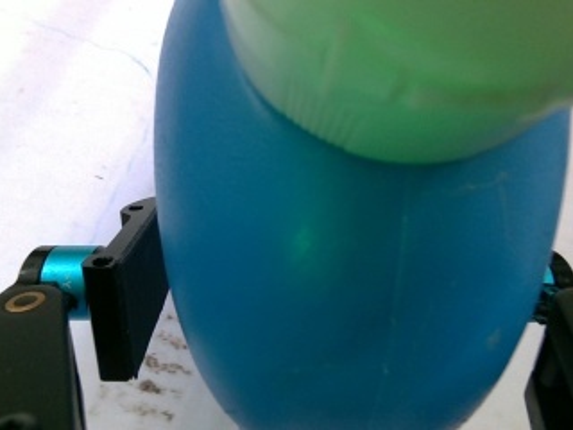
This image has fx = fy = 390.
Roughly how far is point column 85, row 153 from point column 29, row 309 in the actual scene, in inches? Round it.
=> 7 inches.
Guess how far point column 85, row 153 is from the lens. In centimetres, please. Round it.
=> 21 centimetres.
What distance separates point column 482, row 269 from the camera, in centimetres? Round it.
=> 6 centimetres.
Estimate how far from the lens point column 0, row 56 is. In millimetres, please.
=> 220 millimetres.
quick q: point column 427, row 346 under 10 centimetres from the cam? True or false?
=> True.
